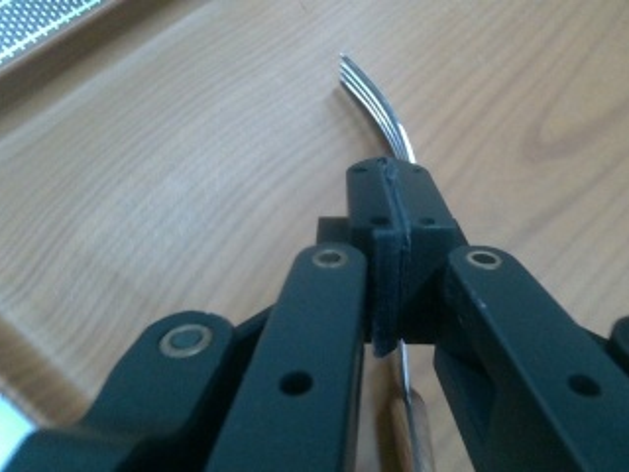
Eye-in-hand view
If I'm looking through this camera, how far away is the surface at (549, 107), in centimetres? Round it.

16

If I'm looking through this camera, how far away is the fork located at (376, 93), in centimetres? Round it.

14

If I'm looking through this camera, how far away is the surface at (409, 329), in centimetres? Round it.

9

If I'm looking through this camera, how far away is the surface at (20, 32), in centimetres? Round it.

13

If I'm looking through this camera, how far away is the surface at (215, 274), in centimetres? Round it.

13

